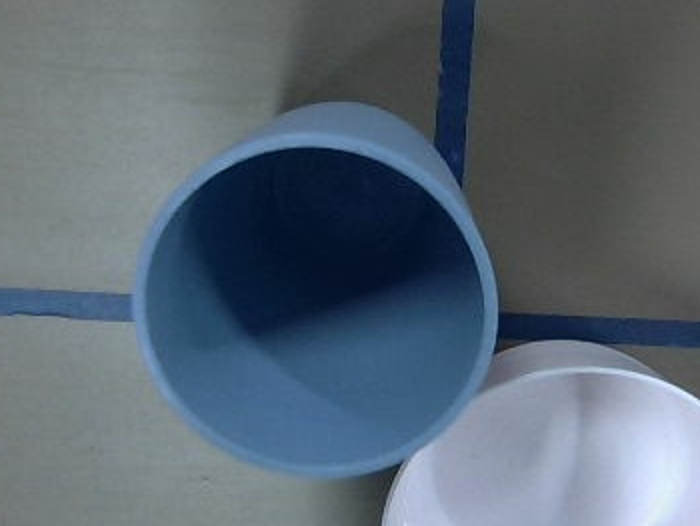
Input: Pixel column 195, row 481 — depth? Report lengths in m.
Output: 0.340 m
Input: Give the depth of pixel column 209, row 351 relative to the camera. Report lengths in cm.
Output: 23.0 cm
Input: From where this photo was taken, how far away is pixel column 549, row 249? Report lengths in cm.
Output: 30.4 cm
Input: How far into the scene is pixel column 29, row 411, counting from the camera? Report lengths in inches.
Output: 13.2 in
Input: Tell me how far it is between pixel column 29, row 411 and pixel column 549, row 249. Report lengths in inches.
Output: 7.4 in
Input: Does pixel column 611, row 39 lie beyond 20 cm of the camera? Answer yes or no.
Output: yes
